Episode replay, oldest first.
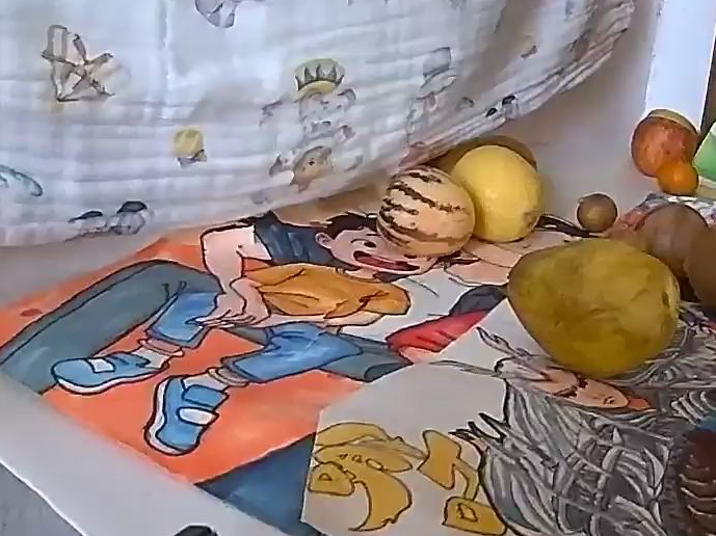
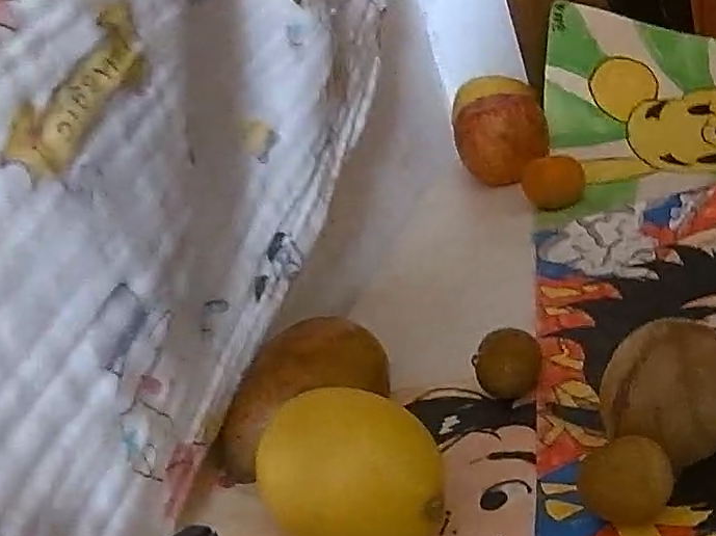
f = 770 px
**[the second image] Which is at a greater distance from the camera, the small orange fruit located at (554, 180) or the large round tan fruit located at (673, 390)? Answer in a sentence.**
The small orange fruit is further away.

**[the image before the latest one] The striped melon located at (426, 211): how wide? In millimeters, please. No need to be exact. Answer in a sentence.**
My estimate is 52 mm.

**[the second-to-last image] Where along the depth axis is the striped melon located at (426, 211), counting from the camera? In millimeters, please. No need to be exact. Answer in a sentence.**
The depth is 393 mm.

